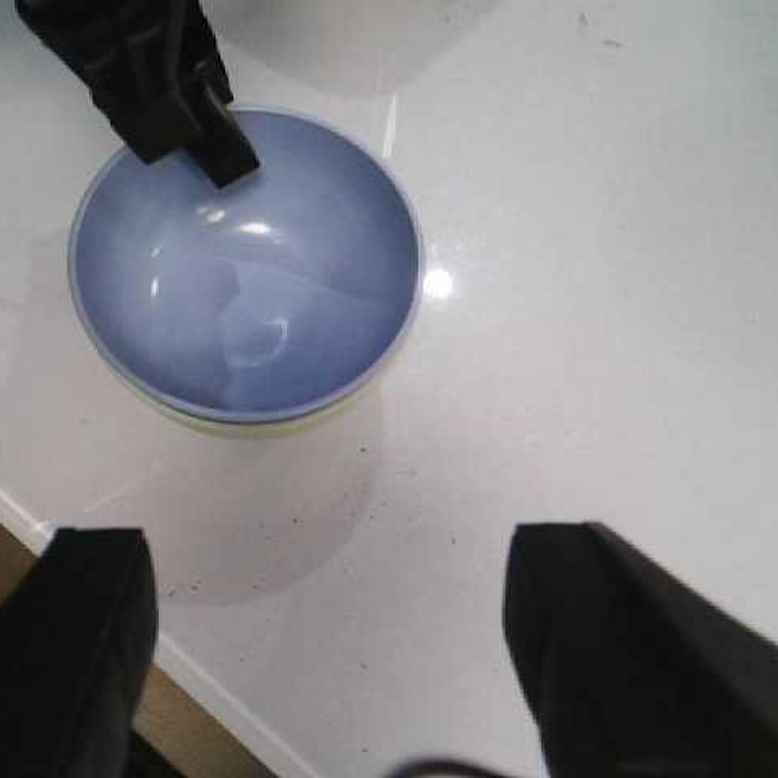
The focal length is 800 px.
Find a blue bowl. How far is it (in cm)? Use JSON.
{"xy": [247, 300], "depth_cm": 36.1}
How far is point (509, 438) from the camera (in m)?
0.353
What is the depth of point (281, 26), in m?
0.463
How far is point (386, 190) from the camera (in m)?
0.325
